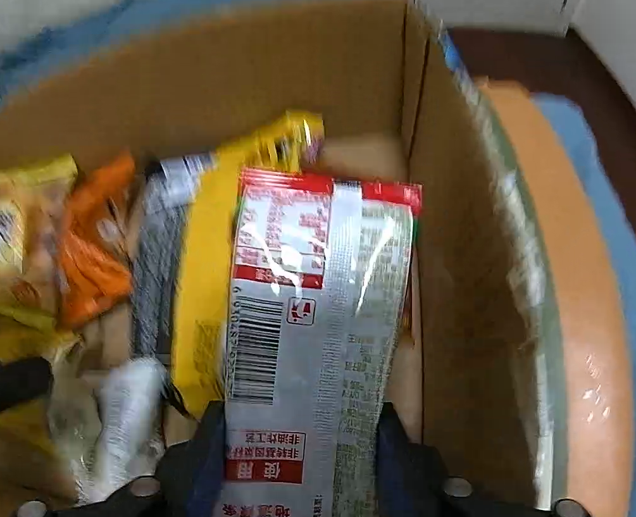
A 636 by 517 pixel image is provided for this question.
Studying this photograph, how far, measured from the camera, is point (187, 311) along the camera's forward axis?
179 mm

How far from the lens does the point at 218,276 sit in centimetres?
18.2

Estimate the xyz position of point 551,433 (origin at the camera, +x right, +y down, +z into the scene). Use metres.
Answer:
(0.061, 0.042, 0.080)

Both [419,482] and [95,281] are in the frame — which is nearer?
[419,482]

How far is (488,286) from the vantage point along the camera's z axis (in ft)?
0.386

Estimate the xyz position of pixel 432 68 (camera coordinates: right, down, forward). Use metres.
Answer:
(0.049, -0.083, 0.149)

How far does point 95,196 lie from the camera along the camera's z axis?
0.223m

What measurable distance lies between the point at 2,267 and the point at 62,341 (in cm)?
7.4

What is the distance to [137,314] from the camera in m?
0.194

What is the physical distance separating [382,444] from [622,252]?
215 mm

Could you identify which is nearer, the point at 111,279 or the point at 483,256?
the point at 483,256

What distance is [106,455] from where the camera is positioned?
16.2cm

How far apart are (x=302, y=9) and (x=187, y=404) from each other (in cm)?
20.2

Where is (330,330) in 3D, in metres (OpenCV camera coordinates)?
(0.003, 0.019, 0.100)

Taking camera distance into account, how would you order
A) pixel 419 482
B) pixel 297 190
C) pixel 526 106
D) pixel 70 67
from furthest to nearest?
pixel 526 106
pixel 70 67
pixel 297 190
pixel 419 482

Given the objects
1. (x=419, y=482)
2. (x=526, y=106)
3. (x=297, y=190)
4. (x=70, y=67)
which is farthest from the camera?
(x=526, y=106)

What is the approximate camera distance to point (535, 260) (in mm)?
98

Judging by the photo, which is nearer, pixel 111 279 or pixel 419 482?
pixel 419 482

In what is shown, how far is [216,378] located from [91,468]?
9.6 cm

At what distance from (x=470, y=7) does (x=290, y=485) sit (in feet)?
6.451

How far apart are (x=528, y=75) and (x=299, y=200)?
69.58 inches

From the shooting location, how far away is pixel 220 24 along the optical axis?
0.536 ft

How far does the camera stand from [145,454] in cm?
16.3
